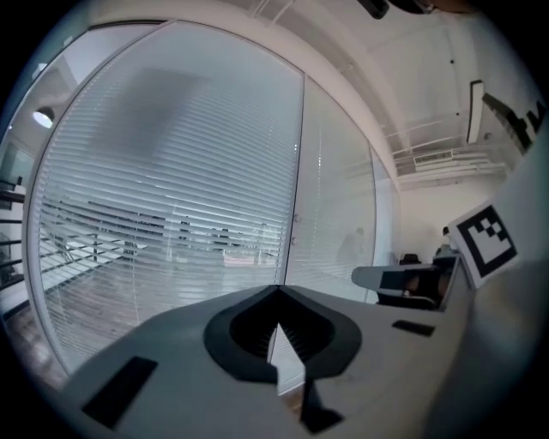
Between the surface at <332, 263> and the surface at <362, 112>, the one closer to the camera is the surface at <332, 263>.
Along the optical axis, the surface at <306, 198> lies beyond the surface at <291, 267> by 9cm.
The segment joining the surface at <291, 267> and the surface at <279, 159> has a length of 49cm.
